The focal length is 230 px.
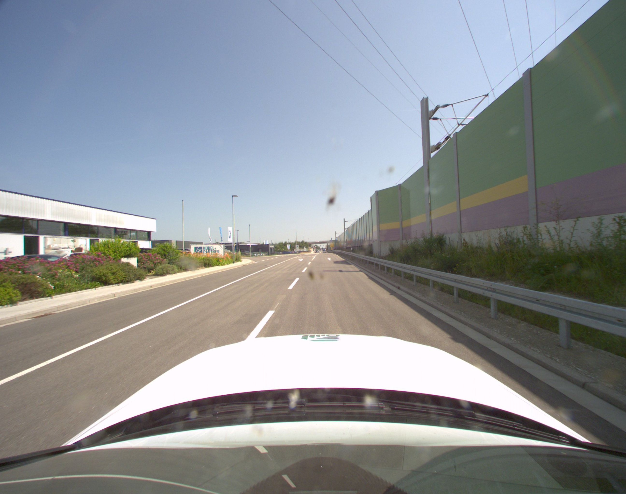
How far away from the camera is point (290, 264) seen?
2280 cm

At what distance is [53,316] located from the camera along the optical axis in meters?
6.67

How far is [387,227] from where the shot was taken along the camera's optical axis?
2043 centimetres

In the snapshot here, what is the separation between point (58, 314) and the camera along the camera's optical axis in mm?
6792

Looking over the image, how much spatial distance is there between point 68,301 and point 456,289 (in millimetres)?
12297

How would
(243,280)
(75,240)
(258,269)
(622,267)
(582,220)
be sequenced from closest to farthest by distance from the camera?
(622,267)
(582,220)
(243,280)
(258,269)
(75,240)

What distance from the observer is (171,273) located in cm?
1538

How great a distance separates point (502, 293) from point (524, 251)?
2.57 m

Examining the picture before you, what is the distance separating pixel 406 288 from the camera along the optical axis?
827 centimetres

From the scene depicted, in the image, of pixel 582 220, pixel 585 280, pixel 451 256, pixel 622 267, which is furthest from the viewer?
pixel 451 256

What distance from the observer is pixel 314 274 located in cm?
1340

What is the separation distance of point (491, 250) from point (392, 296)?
3614 mm

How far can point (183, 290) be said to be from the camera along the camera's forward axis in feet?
32.7

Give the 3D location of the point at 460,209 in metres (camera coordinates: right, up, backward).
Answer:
(6.49, 1.64, -10.63)

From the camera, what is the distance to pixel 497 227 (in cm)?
814

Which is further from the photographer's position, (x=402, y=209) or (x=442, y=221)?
(x=402, y=209)

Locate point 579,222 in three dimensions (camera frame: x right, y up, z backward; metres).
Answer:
(6.43, 0.55, -5.75)

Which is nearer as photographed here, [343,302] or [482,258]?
[343,302]

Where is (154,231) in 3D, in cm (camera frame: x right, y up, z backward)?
(-2648, 222, -3819)

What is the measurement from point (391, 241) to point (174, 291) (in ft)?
53.2

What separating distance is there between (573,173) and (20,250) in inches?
1464

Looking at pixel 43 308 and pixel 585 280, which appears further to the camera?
pixel 43 308

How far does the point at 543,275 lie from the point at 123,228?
41.6 meters
